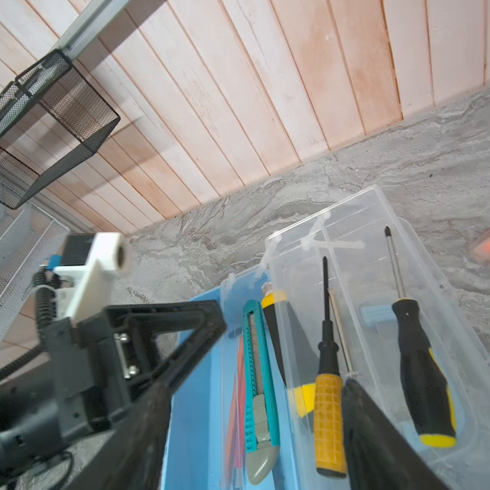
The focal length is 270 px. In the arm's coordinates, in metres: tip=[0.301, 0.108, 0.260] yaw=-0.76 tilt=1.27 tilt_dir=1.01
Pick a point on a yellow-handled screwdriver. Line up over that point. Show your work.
Yellow-handled screwdriver: pixel (331, 415)
Spot straight below the gripper: (394, 466)
Gap right in the image ≈ -0.010 m
Gap up in the image ≈ 0.017 m
Image right, in the arm's axes = (cos(yaw), sin(yaw)) = (cos(-0.76), sin(-0.76)) = (0.725, -0.689)
Image up, in the arm's axes = (-sin(yaw), cos(yaw)) = (0.689, 0.725)
Move = gap right × image right + gap up × image up = -0.010 × (0.725, -0.689) + 0.017 × (0.689, 0.725) = (0.004, 0.019) m
Goal = tip + move = (0.301, 0.108) + (0.004, 0.019) = (0.305, 0.127) m
Distance to move = √(0.004² + 0.019²) = 0.019 m
Lined up before moving (within 0.02 m)? 0.019 < 0.02, so yes
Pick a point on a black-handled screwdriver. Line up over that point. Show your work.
Black-handled screwdriver: pixel (423, 368)
Spot straight below the gripper: (394, 466)
Gap right in the image ≈ 0.053 m
Gap up in the image ≈ 0.031 m
Image right, in the arm's axes = (cos(yaw), sin(yaw)) = (cos(-0.76), sin(-0.76)) = (0.725, -0.689)
Image up, in the arm's axes = (-sin(yaw), cos(yaw)) = (0.689, 0.725)
Move = gap right × image right + gap up × image up = 0.053 × (0.725, -0.689) + 0.031 × (0.689, 0.725) = (0.060, -0.014) m
Goal = tip + move = (0.301, 0.108) + (0.060, -0.014) = (0.361, 0.094) m
Distance to move = √(0.060² + (-0.014)²) = 0.062 m
Lined up before moving (within 0.02 m)? 0.062 ≥ 0.02, so no
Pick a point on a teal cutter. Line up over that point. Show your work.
Teal cutter: pixel (259, 382)
Spot straight below the gripper: (394, 466)
Gap right in the image ≈ -0.090 m
Gap up in the image ≈ 0.061 m
Image right, in the arm's axes = (cos(yaw), sin(yaw)) = (cos(-0.76), sin(-0.76)) = (0.725, -0.689)
Image up, in the arm's axes = (-sin(yaw), cos(yaw)) = (0.689, 0.725)
Move = gap right × image right + gap up × image up = -0.090 × (0.725, -0.689) + 0.061 × (0.689, 0.725) = (-0.023, 0.106) m
Goal = tip + move = (0.301, 0.108) + (-0.023, 0.106) = (0.278, 0.214) m
Distance to move = √((-0.023)² + 0.106²) = 0.108 m
Lined up before moving (within 0.02 m)? 0.108 ≥ 0.02, so no
